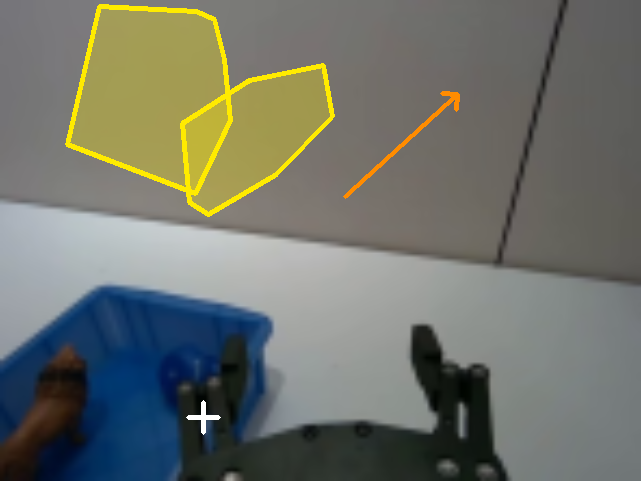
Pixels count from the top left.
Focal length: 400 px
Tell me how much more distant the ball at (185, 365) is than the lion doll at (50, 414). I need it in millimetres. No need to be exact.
52 mm
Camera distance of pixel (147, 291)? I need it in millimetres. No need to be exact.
359 mm
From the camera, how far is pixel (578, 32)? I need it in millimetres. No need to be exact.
383 mm
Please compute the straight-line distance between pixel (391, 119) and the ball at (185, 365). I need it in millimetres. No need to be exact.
349 mm
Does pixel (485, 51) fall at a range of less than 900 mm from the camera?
yes
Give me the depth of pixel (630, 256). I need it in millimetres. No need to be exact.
476 mm
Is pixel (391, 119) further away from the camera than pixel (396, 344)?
yes
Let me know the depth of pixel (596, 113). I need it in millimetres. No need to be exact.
412 mm
